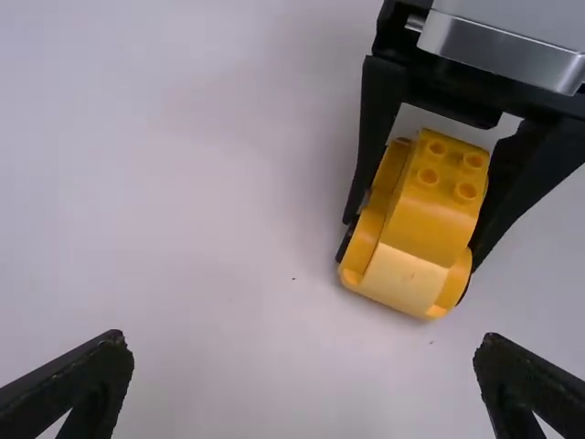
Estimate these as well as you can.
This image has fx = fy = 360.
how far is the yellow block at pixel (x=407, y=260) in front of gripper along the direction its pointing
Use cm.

Still 6.3 cm.

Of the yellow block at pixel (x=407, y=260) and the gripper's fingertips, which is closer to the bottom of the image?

The gripper's fingertips are closer to the bottom edge than the yellow block at pixel (x=407, y=260).

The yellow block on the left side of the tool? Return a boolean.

false

